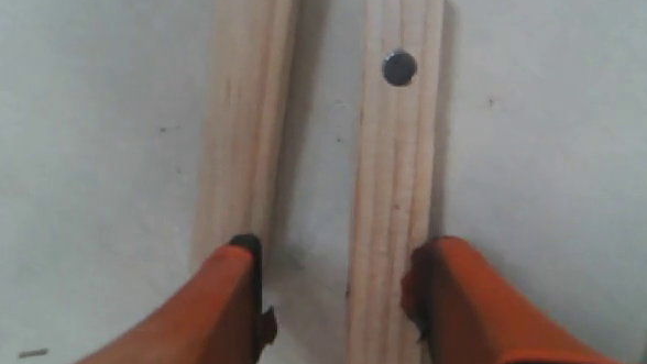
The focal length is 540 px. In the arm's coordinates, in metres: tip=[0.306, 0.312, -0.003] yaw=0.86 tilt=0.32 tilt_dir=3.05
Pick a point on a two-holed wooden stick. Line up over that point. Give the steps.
Two-holed wooden stick: at (396, 165)
Going straight down, the gripper lands at: (349, 273)
Offset right in the picture ≈ 0.010 m
Offset up in the picture ≈ 0.024 m
Picture right, in the arm's axes = (cos(yaw), sin(yaw)) = (cos(0.86), sin(0.86)) = (0.652, 0.758)
Picture up, in the arm's axes = (-sin(yaw), cos(yaw)) = (-0.758, 0.652)
Move = offset right · picture right + offset up · picture up = 0.010 · (0.652, 0.758) + 0.024 · (-0.758, 0.652) = (-0.012, 0.023) m
Goal = tip + move = (0.306, 0.312) + (-0.012, 0.023) = (0.294, 0.335) m
Distance to move = √((-0.012)² + 0.023²) = 0.026 m
Lined up already (within 0.02 m)? 0.026 ≥ 0.02, so no
